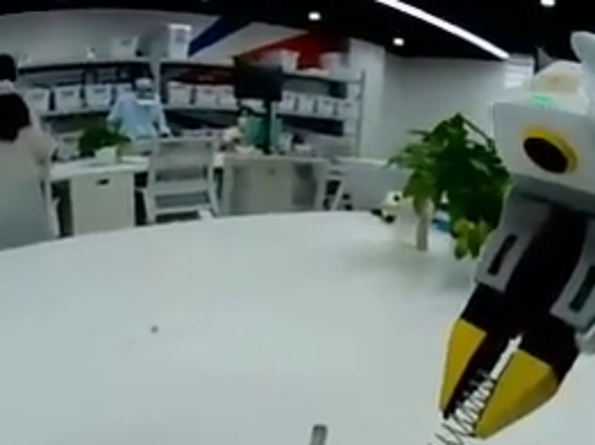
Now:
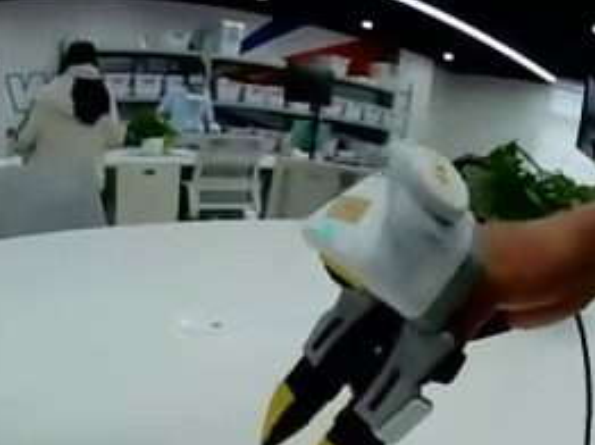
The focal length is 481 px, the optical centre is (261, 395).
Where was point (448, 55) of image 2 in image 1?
[398, 40]
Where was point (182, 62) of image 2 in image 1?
[131, 69]
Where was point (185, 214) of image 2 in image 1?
[142, 220]
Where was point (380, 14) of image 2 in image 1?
[326, 5]
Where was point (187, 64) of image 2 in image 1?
[136, 71]
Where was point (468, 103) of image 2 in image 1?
[422, 86]
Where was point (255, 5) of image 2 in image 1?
[201, 6]
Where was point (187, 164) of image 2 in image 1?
[140, 171]
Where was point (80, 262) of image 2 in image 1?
[23, 278]
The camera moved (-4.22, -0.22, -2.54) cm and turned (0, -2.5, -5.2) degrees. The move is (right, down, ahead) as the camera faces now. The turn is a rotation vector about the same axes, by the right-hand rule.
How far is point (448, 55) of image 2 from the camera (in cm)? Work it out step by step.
Same point in image 1: (398, 40)
Lens distortion: too large to triangulate
Depth by eye ~ 540.4 cm
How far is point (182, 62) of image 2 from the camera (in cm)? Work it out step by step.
Same point in image 1: (131, 69)
Lens distortion: too large to triangulate
Depth by eye ~ 449.8 cm
